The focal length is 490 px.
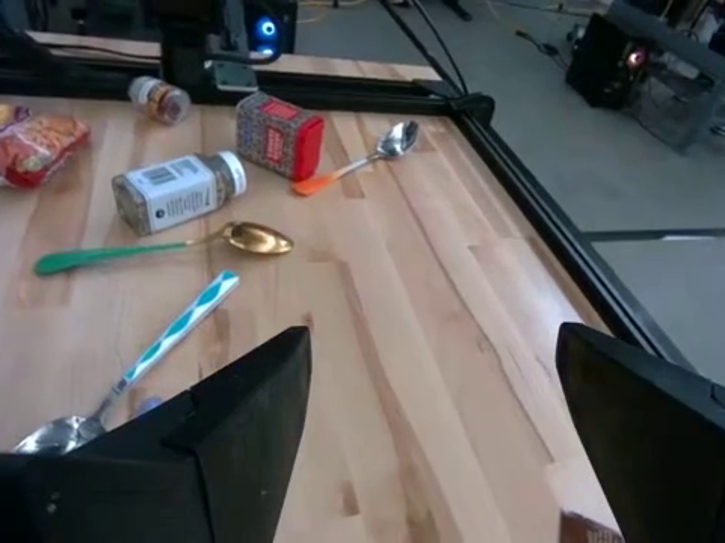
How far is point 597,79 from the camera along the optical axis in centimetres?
318.7

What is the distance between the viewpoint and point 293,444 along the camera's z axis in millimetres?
95

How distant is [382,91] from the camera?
724mm

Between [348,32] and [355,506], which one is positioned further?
[348,32]

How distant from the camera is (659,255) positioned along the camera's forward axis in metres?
2.100

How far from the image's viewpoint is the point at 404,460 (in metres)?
0.332

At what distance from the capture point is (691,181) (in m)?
2.669

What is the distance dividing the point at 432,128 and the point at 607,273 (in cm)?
32.3

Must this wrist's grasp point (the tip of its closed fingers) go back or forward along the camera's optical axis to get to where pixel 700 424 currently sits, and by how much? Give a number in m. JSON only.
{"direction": "back", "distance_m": 0.047}

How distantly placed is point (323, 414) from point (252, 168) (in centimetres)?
30.6

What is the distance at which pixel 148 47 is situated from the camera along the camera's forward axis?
0.700 m

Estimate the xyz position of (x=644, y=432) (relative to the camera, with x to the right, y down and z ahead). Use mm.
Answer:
(44, 25, 73)

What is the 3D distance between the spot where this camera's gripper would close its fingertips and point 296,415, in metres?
0.035

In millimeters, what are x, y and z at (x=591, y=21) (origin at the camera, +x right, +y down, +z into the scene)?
(1558, -1704, 3202)

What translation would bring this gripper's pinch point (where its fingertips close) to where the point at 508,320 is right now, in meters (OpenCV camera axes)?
(0.114, 0.027, 0.331)

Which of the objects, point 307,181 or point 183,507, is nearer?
point 183,507

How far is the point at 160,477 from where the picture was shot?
5.3cm

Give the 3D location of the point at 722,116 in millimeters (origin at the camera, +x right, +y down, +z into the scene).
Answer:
(2280, -981, 2910)

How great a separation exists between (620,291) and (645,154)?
9.430 feet

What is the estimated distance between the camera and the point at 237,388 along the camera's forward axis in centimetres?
7.7

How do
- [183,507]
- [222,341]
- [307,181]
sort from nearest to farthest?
1. [183,507]
2. [222,341]
3. [307,181]

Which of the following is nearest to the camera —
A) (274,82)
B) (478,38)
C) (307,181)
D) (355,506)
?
(355,506)

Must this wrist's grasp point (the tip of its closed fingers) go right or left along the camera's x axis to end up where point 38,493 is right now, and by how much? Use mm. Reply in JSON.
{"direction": "left", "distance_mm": 43}

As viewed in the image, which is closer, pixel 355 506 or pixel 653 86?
pixel 355 506

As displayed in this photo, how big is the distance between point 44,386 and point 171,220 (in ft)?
0.565

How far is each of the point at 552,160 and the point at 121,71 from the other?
93.79 inches

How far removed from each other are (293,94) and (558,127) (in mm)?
2655
